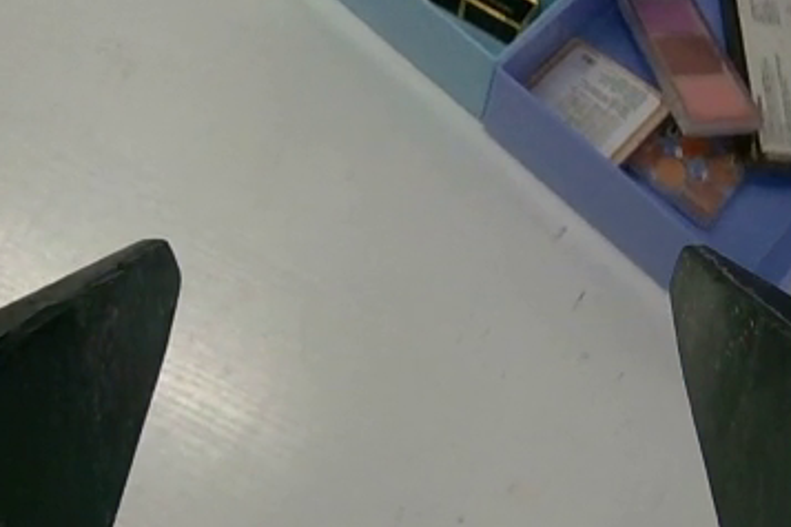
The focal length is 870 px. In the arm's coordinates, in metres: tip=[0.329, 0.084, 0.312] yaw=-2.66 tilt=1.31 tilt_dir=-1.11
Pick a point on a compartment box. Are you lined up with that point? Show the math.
Compartment box: at (391, 9)
Spot straight below the gripper: (397, 452)
Gap right in the picture ≈ -0.011 m
Gap up in the picture ≈ 0.218 m
Picture right, in the arm's axes = (cos(yaw), sin(yaw)) = (cos(-2.66), sin(-2.66)) = (-0.886, -0.463)
Picture up, in the arm's axes = (-sin(yaw), cos(yaw)) = (0.463, -0.886)
Move = gap right × picture right + gap up × picture up = -0.011 × (-0.886, -0.463) + 0.218 × (0.463, -0.886) = (0.111, -0.188) m
Target = tip + move = (0.329, 0.084) + (0.111, -0.188) = (0.440, -0.104) m
Distance to move = √(0.111² + (-0.188)²) = 0.218 m
Lined up (within 0.02 m)? 0.218 ≥ 0.02, so no
